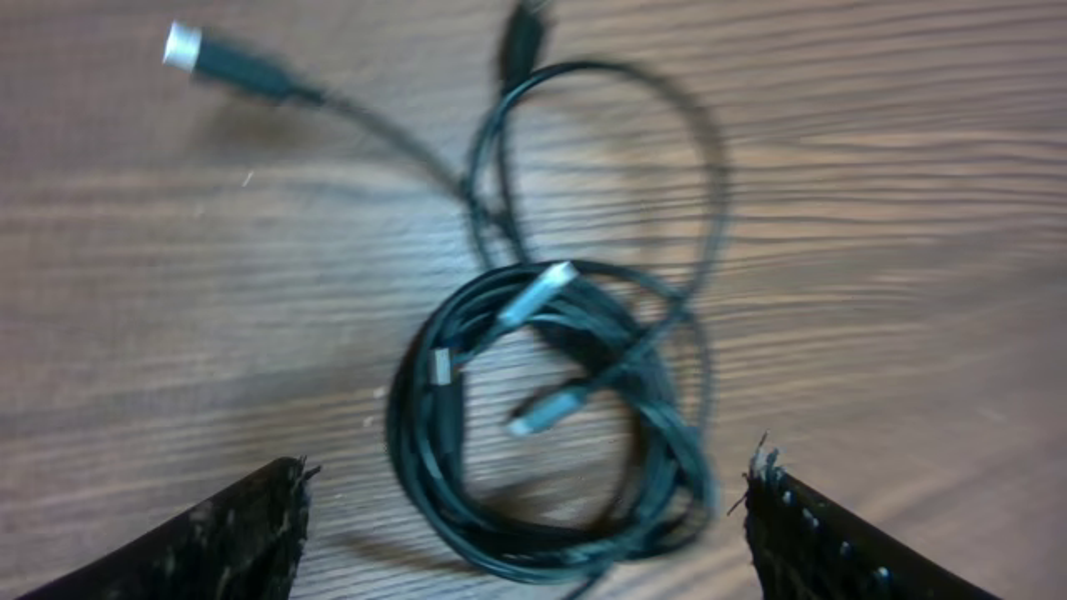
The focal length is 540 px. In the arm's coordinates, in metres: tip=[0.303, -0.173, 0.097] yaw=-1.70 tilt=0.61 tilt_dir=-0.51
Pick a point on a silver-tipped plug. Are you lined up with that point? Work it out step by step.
Silver-tipped plug: at (184, 40)
Spot straight below the gripper: (466, 427)
Gap right in the picture ≈ -0.080 m
Gap up in the picture ≈ 0.107 m
Picture right, in the arm's axes = (cos(yaw), sin(yaw)) = (cos(-1.70), sin(-1.70)) = (-0.129, -0.992)
Picture up, in the arm's axes = (-sin(yaw), cos(yaw)) = (0.992, -0.129)
Move = gap right * picture right + gap up * picture up = -0.080 * (-0.129, -0.992) + 0.107 * (0.992, -0.129) = (0.116, 0.066) m
Goal = tip + move = (0.303, -0.173) + (0.116, 0.066) = (0.419, -0.107) m
Distance to move = sqrt(0.116^2 + 0.066^2) = 0.133 m
Lined up (within 0.02 m)? 0.133 >= 0.02, so no
